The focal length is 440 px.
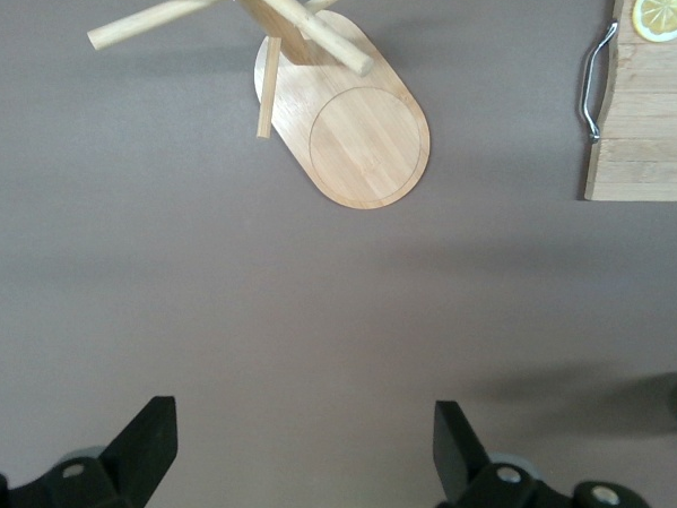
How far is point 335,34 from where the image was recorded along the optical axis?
21.0 centimetres

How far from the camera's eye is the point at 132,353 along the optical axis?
553mm

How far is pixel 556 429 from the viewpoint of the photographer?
0.561 metres

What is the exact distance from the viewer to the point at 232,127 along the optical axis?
48.0 centimetres

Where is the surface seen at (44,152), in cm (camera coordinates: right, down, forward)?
(-33.5, -11.6, 49.2)

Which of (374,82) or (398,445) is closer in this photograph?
(374,82)

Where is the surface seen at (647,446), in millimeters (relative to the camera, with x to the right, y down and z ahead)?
(399, 248, 563)

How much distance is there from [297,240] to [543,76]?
31.4cm

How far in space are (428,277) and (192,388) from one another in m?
0.333

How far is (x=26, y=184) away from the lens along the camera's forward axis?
0.502 metres

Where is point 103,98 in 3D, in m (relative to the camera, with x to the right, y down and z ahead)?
(-0.258, -0.170, 0.477)

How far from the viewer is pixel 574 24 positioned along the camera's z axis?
443mm

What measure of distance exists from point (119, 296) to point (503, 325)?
1.543ft

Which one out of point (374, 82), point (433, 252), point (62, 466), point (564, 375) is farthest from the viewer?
point (564, 375)

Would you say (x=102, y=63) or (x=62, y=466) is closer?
(x=62, y=466)

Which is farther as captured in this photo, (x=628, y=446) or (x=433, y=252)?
(x=628, y=446)

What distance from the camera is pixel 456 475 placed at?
12.3 cm

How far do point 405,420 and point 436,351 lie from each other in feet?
0.345

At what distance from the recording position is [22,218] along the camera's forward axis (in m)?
0.513

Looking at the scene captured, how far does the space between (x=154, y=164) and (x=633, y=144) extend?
0.515 metres

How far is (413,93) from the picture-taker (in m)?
0.465

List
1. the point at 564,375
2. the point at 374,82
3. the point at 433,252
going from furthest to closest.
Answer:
1. the point at 564,375
2. the point at 433,252
3. the point at 374,82

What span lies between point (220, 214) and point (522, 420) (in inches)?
18.00
